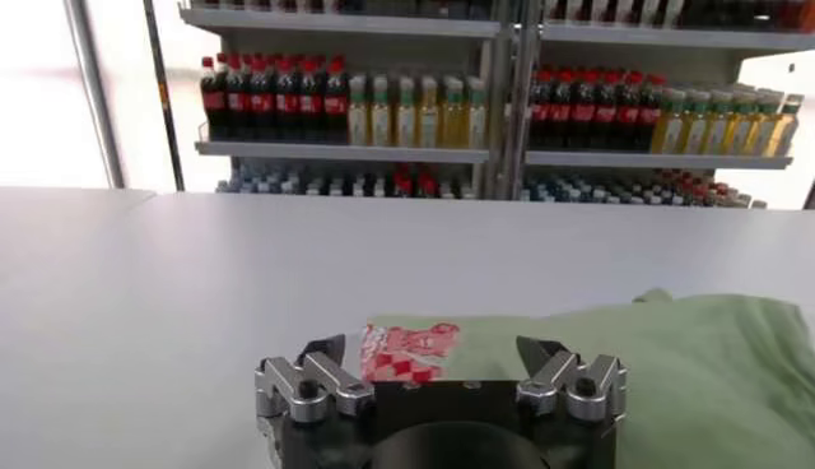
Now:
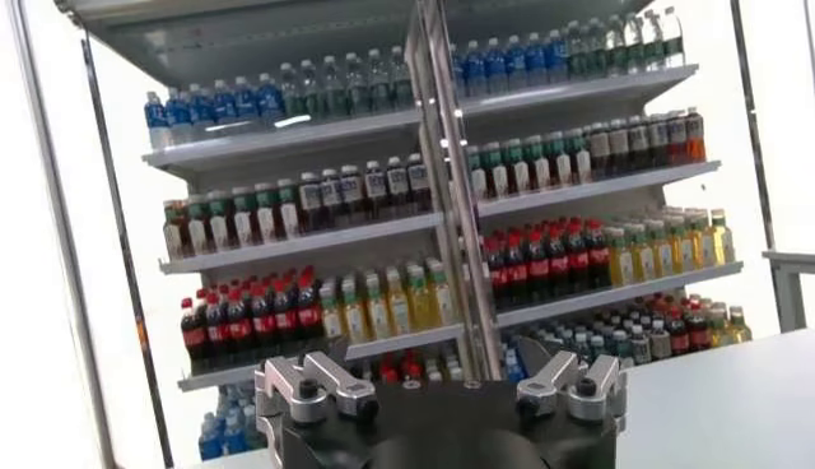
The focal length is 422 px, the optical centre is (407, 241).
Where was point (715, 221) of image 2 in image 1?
[786, 107]
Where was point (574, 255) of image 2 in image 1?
[624, 109]
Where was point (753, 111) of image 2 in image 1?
out of view
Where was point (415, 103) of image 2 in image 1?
out of view
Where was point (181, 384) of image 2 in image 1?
[198, 145]
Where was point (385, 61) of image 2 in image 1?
out of view
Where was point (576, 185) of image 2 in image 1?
[656, 28]
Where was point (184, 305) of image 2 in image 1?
[204, 63]
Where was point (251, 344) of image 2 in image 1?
[271, 122]
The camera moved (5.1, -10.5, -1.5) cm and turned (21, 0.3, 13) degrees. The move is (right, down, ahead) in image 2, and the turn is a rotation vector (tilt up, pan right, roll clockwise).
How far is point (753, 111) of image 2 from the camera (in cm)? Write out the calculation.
Same point in image 1: out of view, so can't triangulate
Estimated depth ~ 130.5 cm
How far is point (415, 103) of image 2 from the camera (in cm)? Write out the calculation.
Same point in image 1: out of view, so can't triangulate
Estimated depth ~ 136.3 cm
